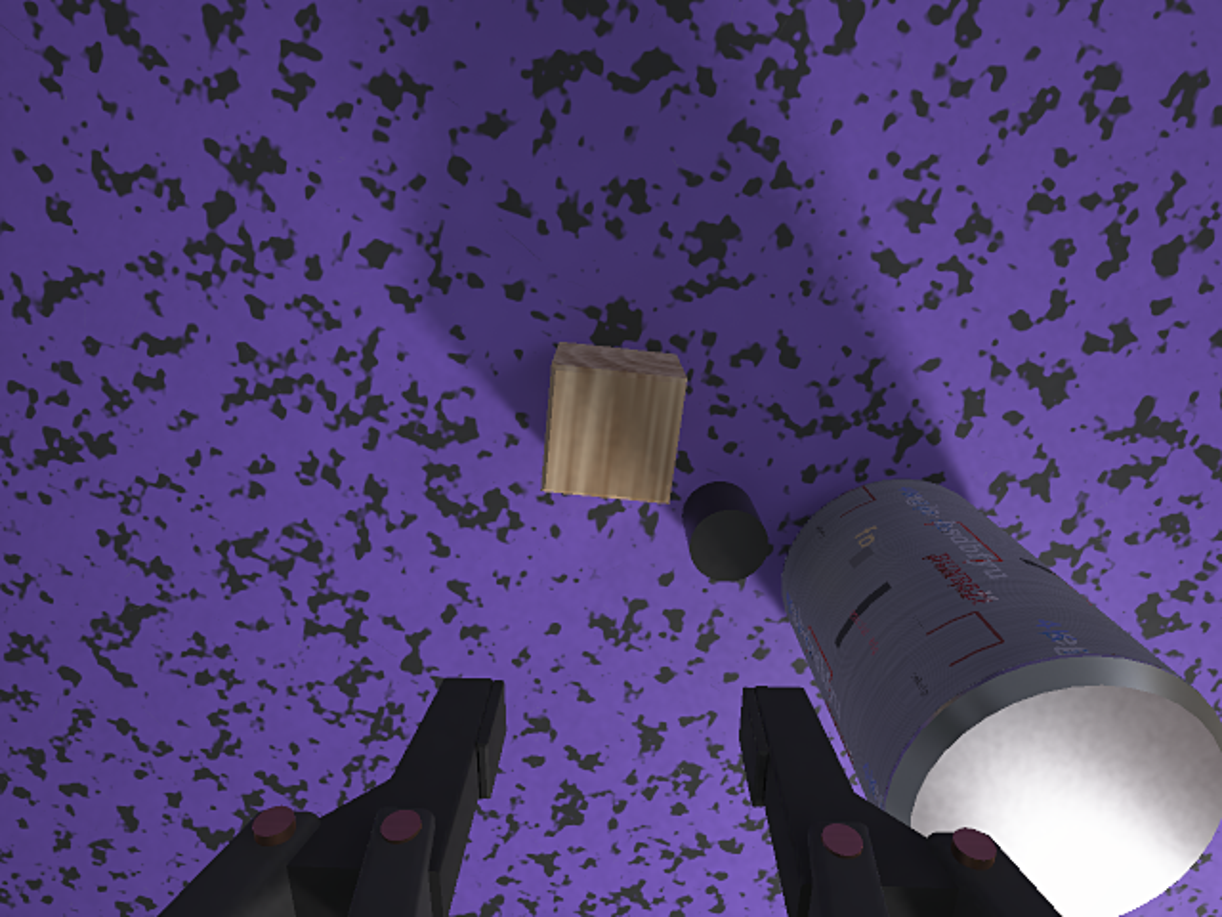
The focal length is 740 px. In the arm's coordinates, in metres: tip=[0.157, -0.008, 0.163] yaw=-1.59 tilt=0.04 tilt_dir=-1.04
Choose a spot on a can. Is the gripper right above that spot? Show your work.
Can: at (1001, 698)
Spot straight below the gripper: (616, 489)
Offset right in the picture ≈ 0.076 m
Offset up in the picture ≈ -0.016 m
Picture right, in the arm's axes = (cos(yaw), sin(yaw)) = (cos(-1.59), sin(-1.59)) = (-0.019, -1.000)
Picture up, in the arm's axes = (-sin(yaw), cos(yaw)) = (1.000, -0.019)
Move = offset right · picture right + offset up · picture up = 0.076 · (-0.019, -1.000) + (-0.016) · (1.000, -0.019) = (-0.017, -0.076) m
Target = tip + move = (0.157, -0.008) + (-0.017, -0.076) = (0.140, -0.084) m
Length of the move = √((-0.017)² + (-0.076)²) = 0.078 m
Lined up (within 0.02 m)? 0.078 ≥ 0.02, so no
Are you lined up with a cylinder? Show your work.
Cylinder: at (724, 532)
Spot straight below the gripper: (616, 489)
Offset right in the picture ≈ 0.033 m
Offset up in the picture ≈ -0.018 m
Picture right, in the arm's axes = (cos(yaw), sin(yaw)) = (cos(-1.59), sin(-1.59)) = (-0.019, -1.000)
Picture up, in the arm's axes = (-sin(yaw), cos(yaw)) = (1.000, -0.019)
Move = offset right · picture right + offset up · picture up = 0.033 · (-0.019, -1.000) + (-0.018) · (1.000, -0.019) = (-0.019, -0.033) m
Target = tip + move = (0.157, -0.008) + (-0.019, -0.033) = (0.138, -0.041) m
Length of the move = √((-0.019)² + (-0.033)²) = 0.038 m
Lined up (within 0.02 m)? 0.038 ≥ 0.02, so no
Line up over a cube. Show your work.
Cube: at (613, 423)
Spot straight below the gripper: (616, 489)
Offset right in the picture ≈ -0.001 m
Offset up in the picture ≈ 0.020 m
Picture right, in the arm's axes = (cos(yaw), sin(yaw)) = (cos(-1.59), sin(-1.59)) = (-0.019, -1.000)
Picture up, in the arm's axes = (-sin(yaw), cos(yaw)) = (1.000, -0.019)
Move = offset right · picture right + offset up · picture up = -0.001 · (-0.019, -1.000) + 0.020 · (1.000, -0.019) = (0.020, 0.001) m
Target = tip + move = (0.157, -0.008) + (0.020, 0.001) = (0.177, -0.007) m
Length of the move = √(0.020² + 0.001²) = 0.02002 m
Already lined up (within 0.02 m)? 0.02002 ≥ 0.02, so no
